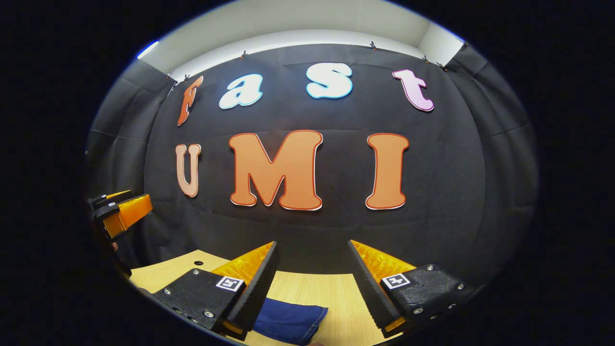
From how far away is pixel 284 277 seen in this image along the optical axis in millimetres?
582

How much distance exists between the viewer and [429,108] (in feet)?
1.45

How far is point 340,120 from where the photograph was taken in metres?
0.50

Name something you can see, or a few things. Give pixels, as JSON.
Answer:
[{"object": "table", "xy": [331, 293]}, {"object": "jeans", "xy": [290, 324]}]

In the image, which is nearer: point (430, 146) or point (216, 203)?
point (430, 146)

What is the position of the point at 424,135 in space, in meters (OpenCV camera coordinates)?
(0.455, -0.183, 0.456)

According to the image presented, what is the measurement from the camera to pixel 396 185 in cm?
48.6

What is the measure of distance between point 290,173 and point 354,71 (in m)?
0.55

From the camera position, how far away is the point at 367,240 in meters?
0.52

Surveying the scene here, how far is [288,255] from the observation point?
1.902 feet

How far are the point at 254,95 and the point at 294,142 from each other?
315 mm

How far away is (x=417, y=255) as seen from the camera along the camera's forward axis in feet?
1.61

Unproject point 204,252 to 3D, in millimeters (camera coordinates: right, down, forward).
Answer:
(-621, 509, 656)

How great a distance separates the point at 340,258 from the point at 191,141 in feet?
3.12

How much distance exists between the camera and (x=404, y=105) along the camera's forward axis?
0.46 m

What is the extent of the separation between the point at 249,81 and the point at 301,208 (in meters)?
0.67

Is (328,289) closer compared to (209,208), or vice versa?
(328,289)
